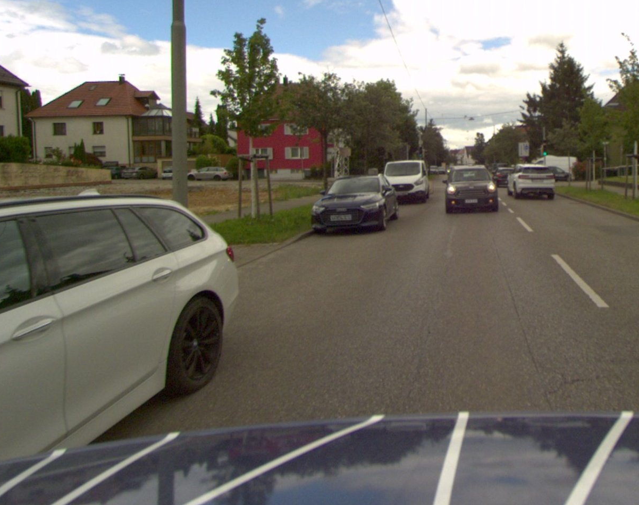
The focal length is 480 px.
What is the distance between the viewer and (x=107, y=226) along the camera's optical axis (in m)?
3.80

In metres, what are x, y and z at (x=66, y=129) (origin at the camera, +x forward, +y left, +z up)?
(68.24, 28.72, 15.41)

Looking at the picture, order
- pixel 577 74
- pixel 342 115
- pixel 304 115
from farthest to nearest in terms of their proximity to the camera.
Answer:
1. pixel 577 74
2. pixel 304 115
3. pixel 342 115

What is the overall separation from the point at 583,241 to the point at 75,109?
68909 millimetres

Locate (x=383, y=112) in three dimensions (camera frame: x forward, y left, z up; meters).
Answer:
(24.33, -3.27, 7.10)

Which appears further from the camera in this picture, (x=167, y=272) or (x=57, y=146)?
(x=57, y=146)

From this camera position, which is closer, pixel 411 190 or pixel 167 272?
pixel 167 272

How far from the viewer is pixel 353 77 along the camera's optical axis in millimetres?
25306

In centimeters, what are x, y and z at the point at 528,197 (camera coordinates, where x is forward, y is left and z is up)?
(2251, -1040, 254)

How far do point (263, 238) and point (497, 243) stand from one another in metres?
5.29

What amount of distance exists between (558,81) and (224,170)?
38.2 m

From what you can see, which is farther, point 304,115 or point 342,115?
point 304,115

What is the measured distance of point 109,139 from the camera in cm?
6641

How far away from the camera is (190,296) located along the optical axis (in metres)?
4.13

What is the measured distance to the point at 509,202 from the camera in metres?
19.8

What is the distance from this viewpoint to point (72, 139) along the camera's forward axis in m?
67.8

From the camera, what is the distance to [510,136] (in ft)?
178

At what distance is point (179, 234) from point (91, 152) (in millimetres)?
66817

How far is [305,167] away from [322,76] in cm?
4174

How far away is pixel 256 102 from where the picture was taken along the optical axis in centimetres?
1311

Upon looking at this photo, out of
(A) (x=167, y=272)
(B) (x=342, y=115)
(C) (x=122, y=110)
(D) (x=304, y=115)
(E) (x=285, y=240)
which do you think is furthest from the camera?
(C) (x=122, y=110)

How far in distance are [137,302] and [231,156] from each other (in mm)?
63931

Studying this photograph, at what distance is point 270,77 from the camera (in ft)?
41.2
